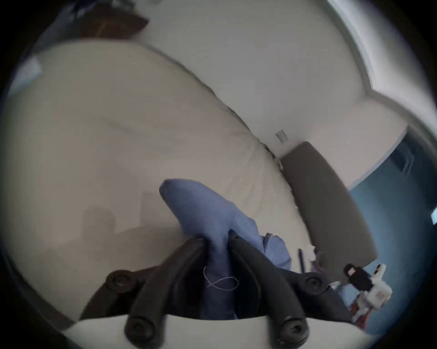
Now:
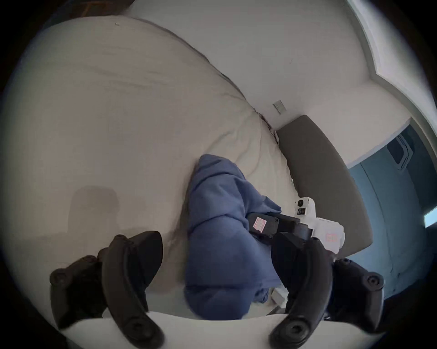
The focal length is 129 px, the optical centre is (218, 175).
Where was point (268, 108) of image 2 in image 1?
[271, 138]
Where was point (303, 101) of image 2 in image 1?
[304, 128]
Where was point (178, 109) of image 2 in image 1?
[198, 167]
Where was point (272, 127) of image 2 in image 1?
[276, 156]
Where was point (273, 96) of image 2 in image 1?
[275, 126]
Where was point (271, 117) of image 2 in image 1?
[275, 146]
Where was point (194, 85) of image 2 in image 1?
[206, 135]
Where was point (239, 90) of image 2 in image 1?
[244, 123]
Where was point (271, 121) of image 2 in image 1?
[274, 150]
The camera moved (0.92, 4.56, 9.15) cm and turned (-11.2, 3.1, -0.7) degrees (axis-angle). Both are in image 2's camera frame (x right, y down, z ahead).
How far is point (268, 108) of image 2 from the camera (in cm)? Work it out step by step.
Same point in image 1: (271, 138)
Lens distortion: too large to triangulate
Estimated depth ≈ 127.6 cm
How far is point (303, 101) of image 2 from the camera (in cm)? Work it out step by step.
Same point in image 1: (304, 128)
Lens distortion: too large to triangulate
Estimated depth ≈ 112.8 cm
